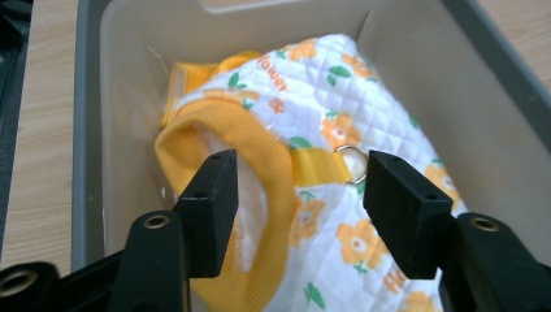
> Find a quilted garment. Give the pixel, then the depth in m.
[338, 130], 0.183 metres
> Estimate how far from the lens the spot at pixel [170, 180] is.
0.147 metres
